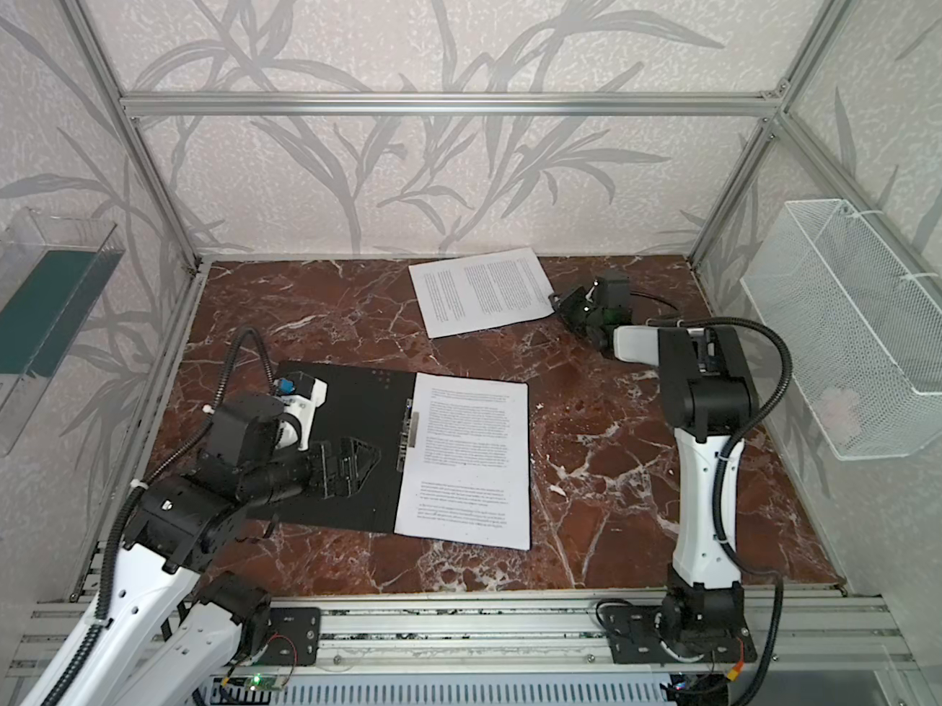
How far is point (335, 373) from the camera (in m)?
1.049
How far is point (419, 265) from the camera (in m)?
1.239
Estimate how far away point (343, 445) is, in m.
0.630
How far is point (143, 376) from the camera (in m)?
1.084
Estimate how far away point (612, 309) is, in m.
0.926
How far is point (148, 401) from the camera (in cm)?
105.8
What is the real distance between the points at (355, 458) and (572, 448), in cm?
47.4
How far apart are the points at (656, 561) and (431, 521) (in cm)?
35.5
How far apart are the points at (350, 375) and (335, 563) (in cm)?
34.5
